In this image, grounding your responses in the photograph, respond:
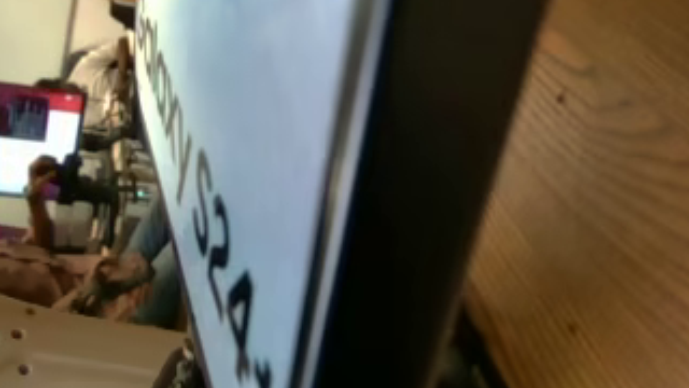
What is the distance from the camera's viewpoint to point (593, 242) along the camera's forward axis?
1.437ft

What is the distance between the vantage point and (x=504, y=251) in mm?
510

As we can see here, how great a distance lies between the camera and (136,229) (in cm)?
208.5

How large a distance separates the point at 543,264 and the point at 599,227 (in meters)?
0.052

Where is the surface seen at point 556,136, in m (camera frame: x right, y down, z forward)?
(0.135, -0.038, 0.473)

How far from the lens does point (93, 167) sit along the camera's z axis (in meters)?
2.421

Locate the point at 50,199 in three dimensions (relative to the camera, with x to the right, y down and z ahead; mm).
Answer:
(-1041, 22, 2372)

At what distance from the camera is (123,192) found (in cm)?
229.8

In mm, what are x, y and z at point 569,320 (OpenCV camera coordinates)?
(133, 74, 451)

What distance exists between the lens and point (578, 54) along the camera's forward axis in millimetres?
463

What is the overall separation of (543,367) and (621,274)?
8.5 centimetres

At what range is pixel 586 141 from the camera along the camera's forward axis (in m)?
0.449

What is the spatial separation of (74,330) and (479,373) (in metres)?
0.287

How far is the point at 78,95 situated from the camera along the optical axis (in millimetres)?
2613

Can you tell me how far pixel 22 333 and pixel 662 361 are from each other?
1.062 ft

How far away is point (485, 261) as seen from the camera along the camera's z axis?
53.0 cm
